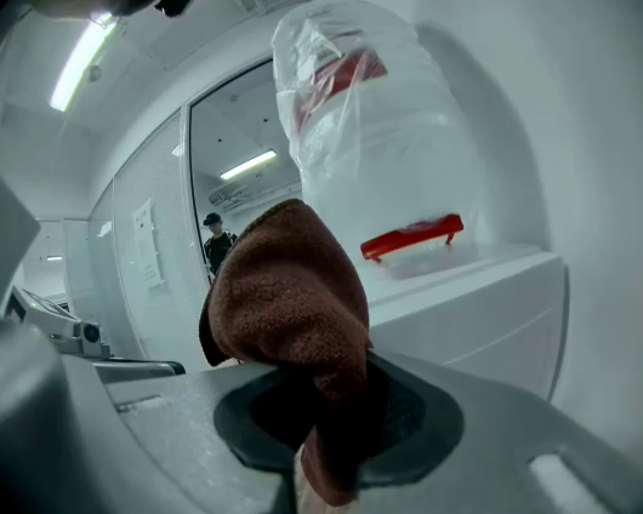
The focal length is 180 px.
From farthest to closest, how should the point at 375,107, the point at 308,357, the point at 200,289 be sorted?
the point at 200,289 → the point at 375,107 → the point at 308,357

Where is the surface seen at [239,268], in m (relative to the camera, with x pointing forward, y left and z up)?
(0.086, 0.040, -0.006)

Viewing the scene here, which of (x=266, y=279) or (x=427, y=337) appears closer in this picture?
(x=266, y=279)

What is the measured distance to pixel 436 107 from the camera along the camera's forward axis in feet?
0.451

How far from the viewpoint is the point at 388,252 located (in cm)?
17.0

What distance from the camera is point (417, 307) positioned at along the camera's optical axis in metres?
0.127

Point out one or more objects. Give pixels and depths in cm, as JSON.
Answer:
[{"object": "brown cloth", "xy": [294, 298], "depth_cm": 7.8}]

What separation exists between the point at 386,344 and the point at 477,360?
0.091 meters

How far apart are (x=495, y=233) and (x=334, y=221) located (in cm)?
20.8

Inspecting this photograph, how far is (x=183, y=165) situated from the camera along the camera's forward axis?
3.401ft

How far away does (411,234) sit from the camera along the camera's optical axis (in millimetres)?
159

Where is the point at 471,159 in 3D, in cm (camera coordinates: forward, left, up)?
(15.2, -16.5, 11.2)

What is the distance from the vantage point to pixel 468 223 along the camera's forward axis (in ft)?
0.518

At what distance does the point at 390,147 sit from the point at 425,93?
0.266 feet

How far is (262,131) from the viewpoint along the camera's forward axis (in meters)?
3.034

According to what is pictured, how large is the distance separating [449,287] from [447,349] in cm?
5.2

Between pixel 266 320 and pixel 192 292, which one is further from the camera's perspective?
pixel 192 292

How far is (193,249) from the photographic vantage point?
1.060m
